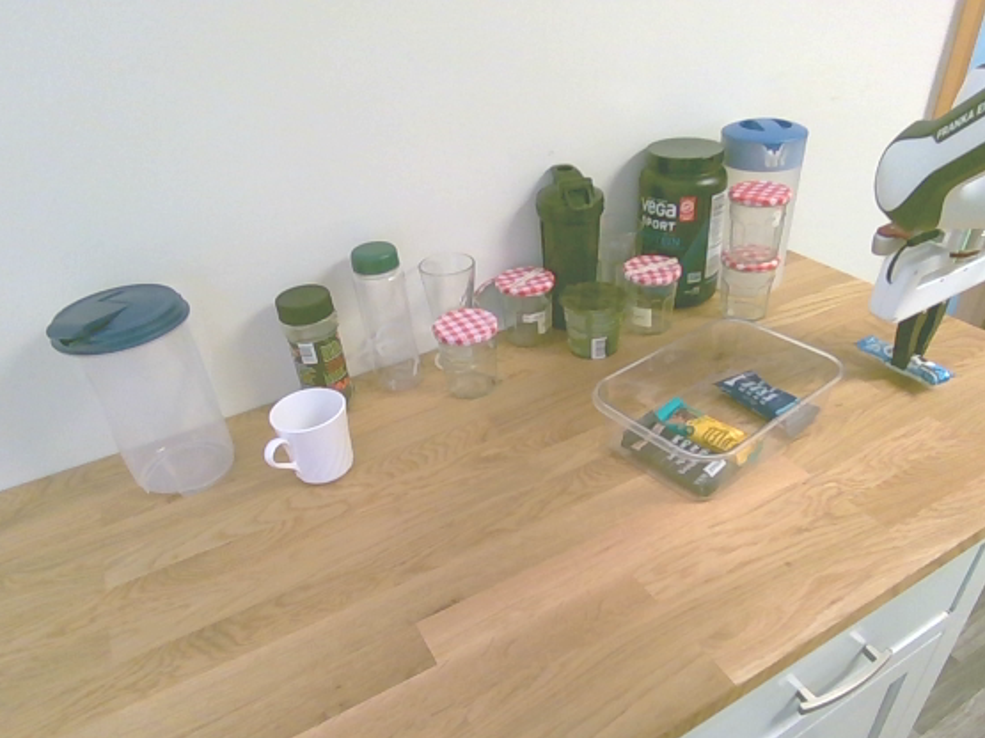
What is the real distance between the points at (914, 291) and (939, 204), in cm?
16.3
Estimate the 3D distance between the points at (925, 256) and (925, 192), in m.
0.15
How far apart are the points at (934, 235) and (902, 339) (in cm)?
14.8
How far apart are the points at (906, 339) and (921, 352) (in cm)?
3.6
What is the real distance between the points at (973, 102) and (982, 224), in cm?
13.5
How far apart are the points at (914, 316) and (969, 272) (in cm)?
7.5
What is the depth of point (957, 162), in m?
0.57
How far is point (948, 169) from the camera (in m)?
0.58
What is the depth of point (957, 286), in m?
0.81
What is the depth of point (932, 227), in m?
0.65
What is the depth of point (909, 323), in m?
0.83
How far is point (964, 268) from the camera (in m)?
0.80
